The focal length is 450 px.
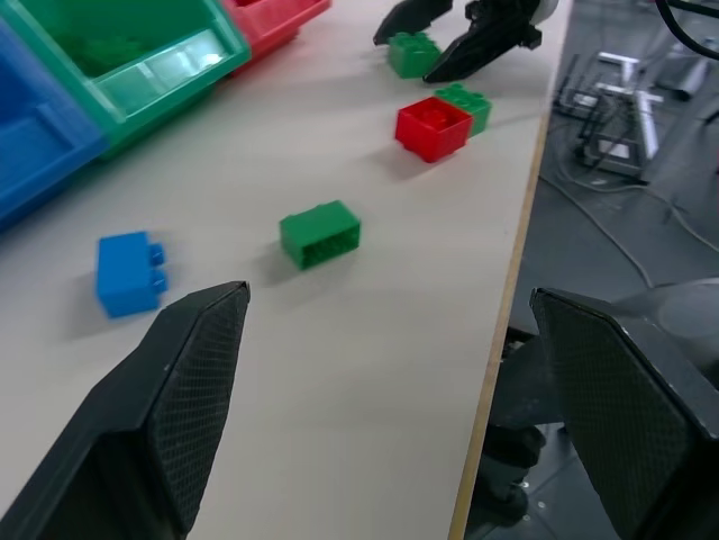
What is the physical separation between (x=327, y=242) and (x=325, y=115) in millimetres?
125

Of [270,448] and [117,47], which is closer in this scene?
[270,448]

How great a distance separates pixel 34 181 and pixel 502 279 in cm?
20.3

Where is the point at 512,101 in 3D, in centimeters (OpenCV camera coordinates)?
(10.7, -11.8, 30.5)

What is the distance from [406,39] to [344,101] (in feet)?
0.26

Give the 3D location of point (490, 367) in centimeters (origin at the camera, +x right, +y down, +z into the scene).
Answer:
(4.9, 3.5, 16.4)

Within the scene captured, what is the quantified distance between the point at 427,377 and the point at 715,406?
10.1cm

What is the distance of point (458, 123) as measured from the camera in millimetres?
247

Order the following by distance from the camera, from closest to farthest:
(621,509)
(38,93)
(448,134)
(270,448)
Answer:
(621,509) < (270,448) < (38,93) < (448,134)

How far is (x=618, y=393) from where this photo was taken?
0.232 feet

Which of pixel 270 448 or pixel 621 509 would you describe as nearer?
pixel 621 509

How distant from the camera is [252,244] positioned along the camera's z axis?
0.653 feet

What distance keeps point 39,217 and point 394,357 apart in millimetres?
175

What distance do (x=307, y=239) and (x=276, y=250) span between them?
19 mm

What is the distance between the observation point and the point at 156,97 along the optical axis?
0.23 m

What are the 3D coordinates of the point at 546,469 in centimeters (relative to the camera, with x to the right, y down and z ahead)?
(36.7, 38.7, 85.7)

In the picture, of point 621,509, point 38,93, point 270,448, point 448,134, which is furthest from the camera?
point 448,134

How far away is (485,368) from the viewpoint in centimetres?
15.8

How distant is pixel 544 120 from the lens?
0.29m

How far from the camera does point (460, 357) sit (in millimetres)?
162

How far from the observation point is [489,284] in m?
0.19

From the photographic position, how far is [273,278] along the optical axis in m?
0.19

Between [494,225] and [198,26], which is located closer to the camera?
[494,225]
